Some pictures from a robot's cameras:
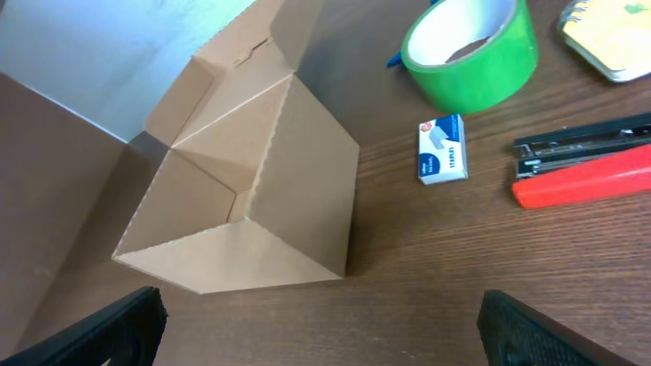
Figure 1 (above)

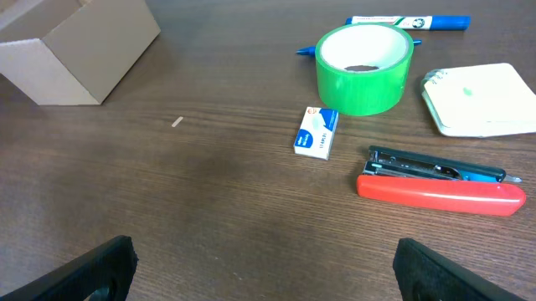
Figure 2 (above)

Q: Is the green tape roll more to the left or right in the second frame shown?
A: right
